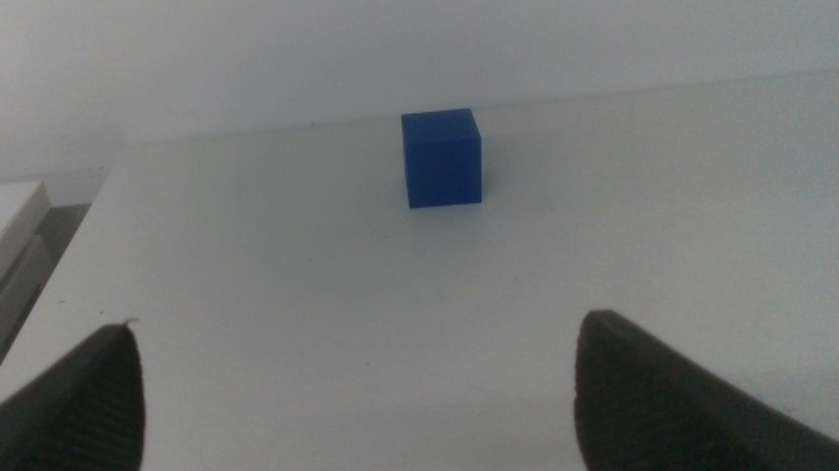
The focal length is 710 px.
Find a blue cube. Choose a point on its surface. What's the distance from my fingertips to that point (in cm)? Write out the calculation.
Where the fingertips would meet: at (365, 362), depth ~ 11.9 cm
Blue cube: at (441, 140), depth ~ 48.1 cm
Forward = object depth - fingertip depth = 48.1 - 11.9 = 36.2 cm
Right of the fingertips ~ 6.3 cm
Down from the fingertips ~ -6.3 cm
Straight-line distance = sqrt(forward**2 + right**2 + down**2) = sqrt(36.2**2 + 6.3**2 + (-6.3)**2) = 37.3 cm
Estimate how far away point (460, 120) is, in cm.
50.5
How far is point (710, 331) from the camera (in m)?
0.376
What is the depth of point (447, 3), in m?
0.603
